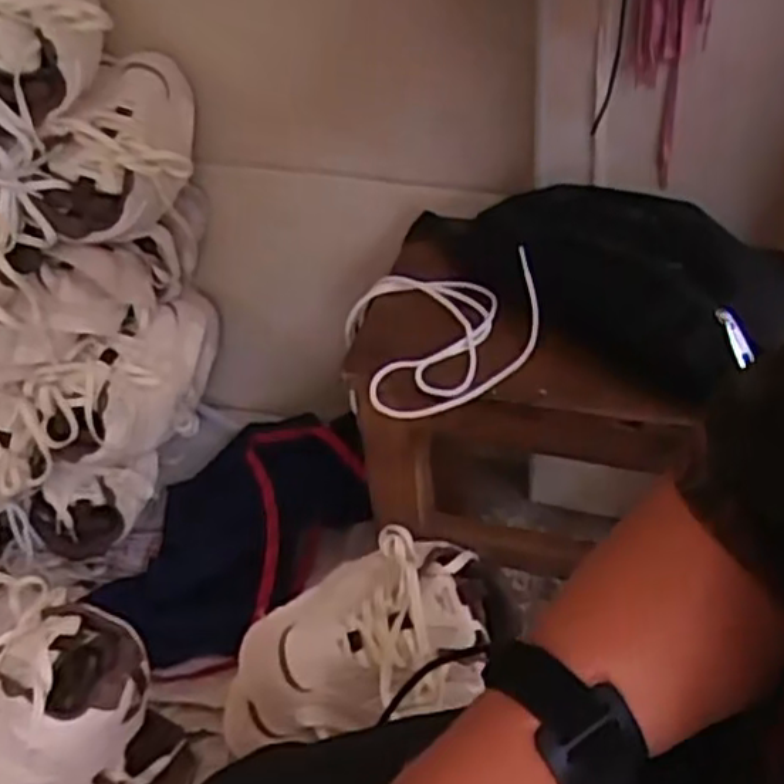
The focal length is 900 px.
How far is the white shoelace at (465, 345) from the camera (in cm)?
68.9
